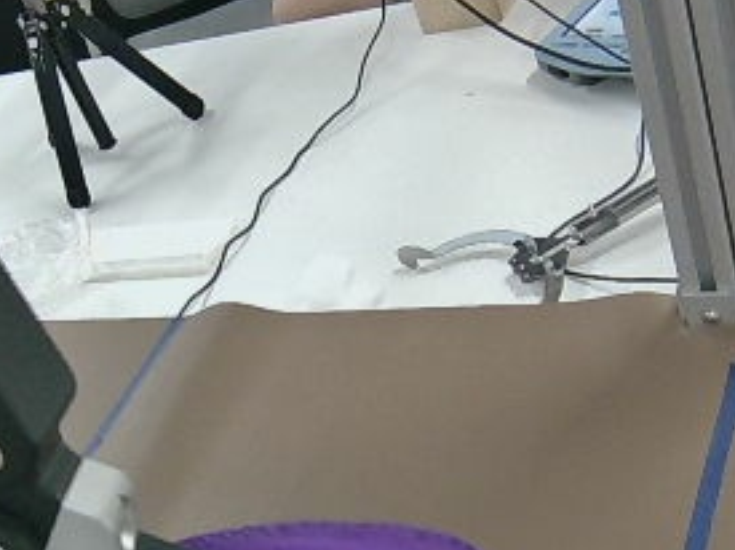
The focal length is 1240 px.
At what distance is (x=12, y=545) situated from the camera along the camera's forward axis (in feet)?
0.650

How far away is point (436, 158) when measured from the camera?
3.835 ft

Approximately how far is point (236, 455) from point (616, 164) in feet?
1.546

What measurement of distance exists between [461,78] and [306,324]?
0.519 m

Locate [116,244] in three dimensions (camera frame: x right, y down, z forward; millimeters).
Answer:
(-254, -31, 1239)

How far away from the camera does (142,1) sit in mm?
2647

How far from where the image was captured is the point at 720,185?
2.085 ft

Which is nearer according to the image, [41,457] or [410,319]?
[41,457]

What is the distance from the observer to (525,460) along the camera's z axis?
2.168ft

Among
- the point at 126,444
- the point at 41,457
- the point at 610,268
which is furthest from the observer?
the point at 610,268

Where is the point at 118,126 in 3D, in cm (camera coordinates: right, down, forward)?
(-29.5, -17.6, 147.0)

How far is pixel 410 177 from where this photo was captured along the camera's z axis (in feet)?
3.802

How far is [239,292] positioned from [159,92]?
19.59 inches

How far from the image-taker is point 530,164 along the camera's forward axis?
1107mm

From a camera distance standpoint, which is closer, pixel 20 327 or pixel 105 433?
pixel 20 327

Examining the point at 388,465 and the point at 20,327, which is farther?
the point at 388,465

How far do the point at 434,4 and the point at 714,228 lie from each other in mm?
782

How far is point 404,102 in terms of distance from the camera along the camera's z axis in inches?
50.44

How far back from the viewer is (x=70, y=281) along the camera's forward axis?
1.202m

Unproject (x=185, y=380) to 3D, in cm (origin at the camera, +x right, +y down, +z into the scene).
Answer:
(-12.3, 7.1, 82.7)

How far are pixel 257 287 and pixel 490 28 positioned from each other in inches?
17.20

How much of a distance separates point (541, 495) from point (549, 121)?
1.907 ft

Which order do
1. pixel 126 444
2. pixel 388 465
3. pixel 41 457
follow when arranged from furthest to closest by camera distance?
pixel 126 444 → pixel 388 465 → pixel 41 457
